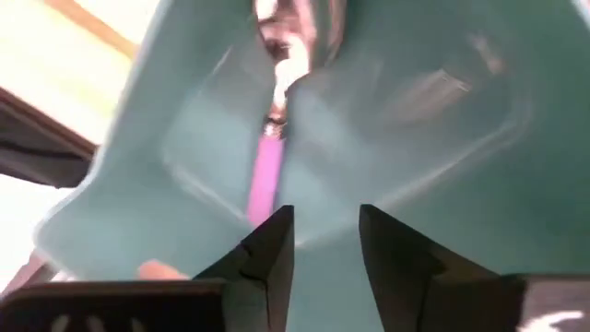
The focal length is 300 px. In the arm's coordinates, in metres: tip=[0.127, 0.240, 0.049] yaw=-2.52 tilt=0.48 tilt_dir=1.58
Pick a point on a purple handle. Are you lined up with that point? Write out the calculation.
Purple handle: pixel (267, 175)
Going straight down, the gripper lands at: (354, 132)
Gap right in the picture ≈ -0.047 m
Gap up in the picture ≈ -0.039 m
Picture right, in the arm's axes = (cos(yaw), sin(yaw)) = (cos(-2.52), sin(-2.52)) = (-0.813, -0.582)
Picture up, in the arm's axes = (-sin(yaw), cos(yaw)) = (0.582, -0.813)
Move = gap right × picture right + gap up × picture up = -0.047 × (-0.813, -0.582) + (-0.039) × (0.582, -0.813) = (0.016, 0.059) m
Goal = tip + move = (0.127, 0.240) + (0.016, 0.059) = (0.143, 0.299) m
Distance to move = √(0.016² + 0.059²) = 0.061 m
Lined up (within 0.02 m)? 0.061 ≥ 0.02, so no
